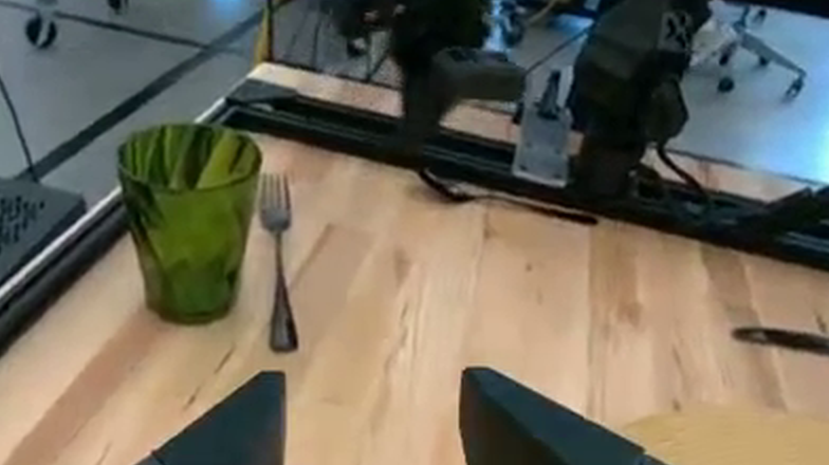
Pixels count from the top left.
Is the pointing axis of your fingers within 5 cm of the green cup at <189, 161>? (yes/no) no
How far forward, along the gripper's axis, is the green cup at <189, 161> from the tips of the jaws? 37.3 cm
